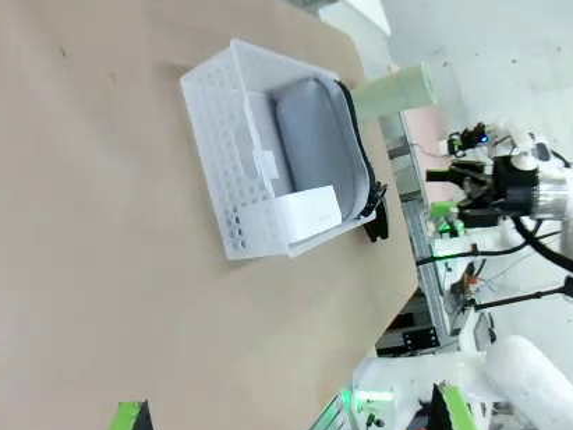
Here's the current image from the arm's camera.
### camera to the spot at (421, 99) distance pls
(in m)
About 0.921 metres

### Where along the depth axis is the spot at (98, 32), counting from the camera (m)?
About 0.403 metres

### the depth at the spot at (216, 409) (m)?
About 0.431 metres

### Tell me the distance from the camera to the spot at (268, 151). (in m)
About 0.625 metres

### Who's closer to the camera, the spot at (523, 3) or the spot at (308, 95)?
The spot at (308, 95)

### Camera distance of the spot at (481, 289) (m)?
About 2.569 metres

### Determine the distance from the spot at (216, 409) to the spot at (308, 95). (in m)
About 0.399 metres

